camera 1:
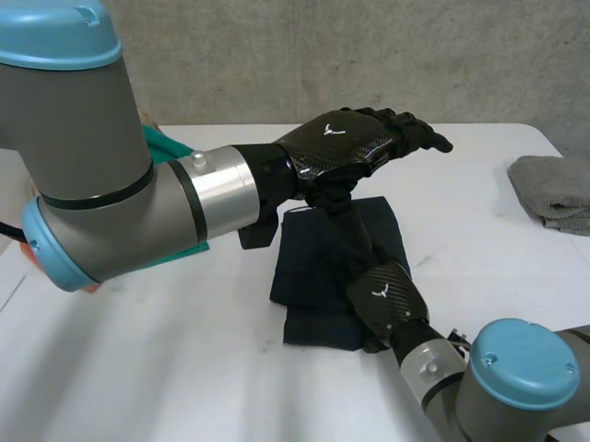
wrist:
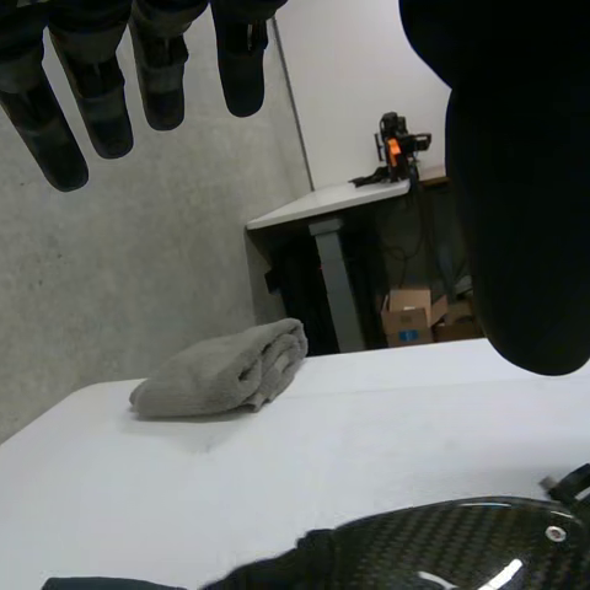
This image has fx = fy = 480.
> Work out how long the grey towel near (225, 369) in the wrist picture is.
The overall length of the grey towel near (225, 369) in the wrist picture works out to 25.7 centimetres.
